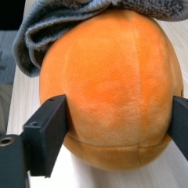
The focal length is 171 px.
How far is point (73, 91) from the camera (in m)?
0.088
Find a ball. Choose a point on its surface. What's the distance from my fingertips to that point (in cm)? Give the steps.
Where the fingertips would meet: at (114, 103), depth ≈ 11.2 cm
Ball: at (111, 78), depth ≈ 8.2 cm
Forward = object depth − fingertip depth = 8.2 − 11.2 = -3.0 cm
Right of the fingertips ≈ -0.4 cm
Down from the fingertips ≈ -1.4 cm
Distance = √(forward² + right² + down²) = √((-3.0)² + (-0.4)² + (-1.4)²) = 3.3 cm
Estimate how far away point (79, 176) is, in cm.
15.4
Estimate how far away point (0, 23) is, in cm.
119.6
